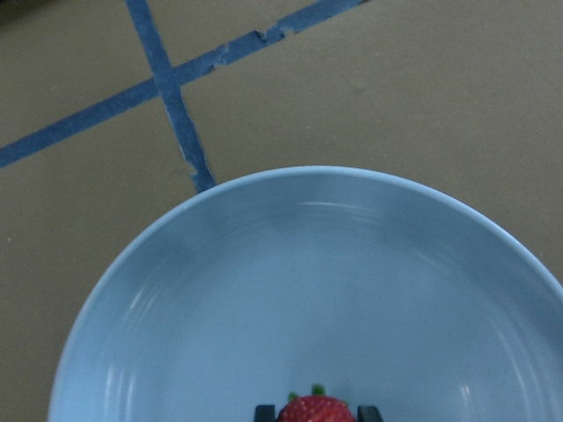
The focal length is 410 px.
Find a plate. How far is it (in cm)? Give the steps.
Location: (356, 281)
Edge pixels: (306, 167), (306, 390)
Span in the image = 390 - 167 = 223 px
True span ≈ 8.8 cm
Depth = focal length * true span / span in the image = 410 * 8.8 / 223 = 16.2 cm
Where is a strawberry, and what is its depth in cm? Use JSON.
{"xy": [315, 408], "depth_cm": 14.3}
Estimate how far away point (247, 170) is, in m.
0.18
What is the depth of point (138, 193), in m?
0.18
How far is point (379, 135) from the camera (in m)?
0.17
